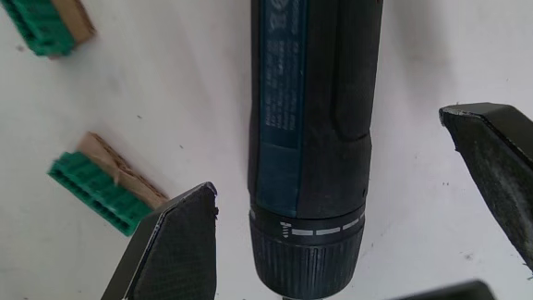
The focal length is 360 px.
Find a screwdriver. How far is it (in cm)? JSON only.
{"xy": [310, 89], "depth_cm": 9.6}
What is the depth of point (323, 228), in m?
0.108
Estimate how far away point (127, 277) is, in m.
0.068
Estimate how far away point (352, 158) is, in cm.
11.0
